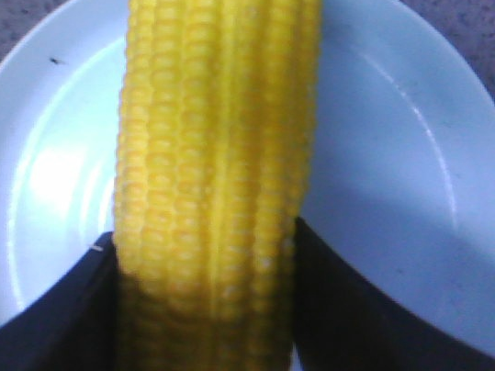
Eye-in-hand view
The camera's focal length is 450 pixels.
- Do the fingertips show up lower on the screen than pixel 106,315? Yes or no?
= no
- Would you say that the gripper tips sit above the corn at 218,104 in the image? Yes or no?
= no
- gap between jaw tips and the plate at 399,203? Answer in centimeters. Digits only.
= 7.7
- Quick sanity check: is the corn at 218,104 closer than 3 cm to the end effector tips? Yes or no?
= no
